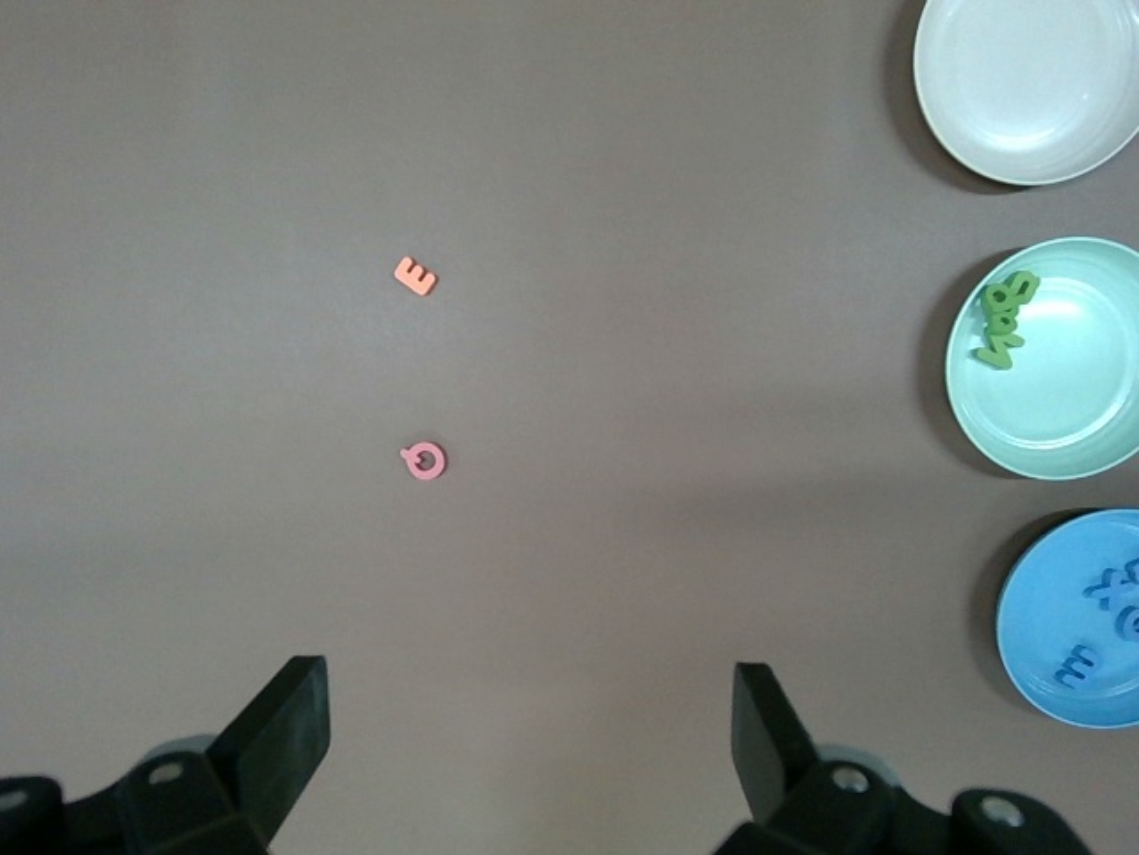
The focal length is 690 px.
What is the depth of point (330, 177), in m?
0.575
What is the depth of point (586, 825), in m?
0.644
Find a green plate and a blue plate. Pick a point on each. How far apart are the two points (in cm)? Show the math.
Green plate: at (1054, 417), depth ≈ 58.7 cm
Blue plate: at (1070, 597), depth ≈ 60.2 cm
Gap in the image plane ≈ 16.0 cm
Depth gap = 60.2 − 58.7 = 1.5 cm
Straight-line distance = √(gap in the image plane² + depth gap²) = √(16.0² + 1.5²) = 16.1 cm
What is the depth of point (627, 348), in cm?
58.9
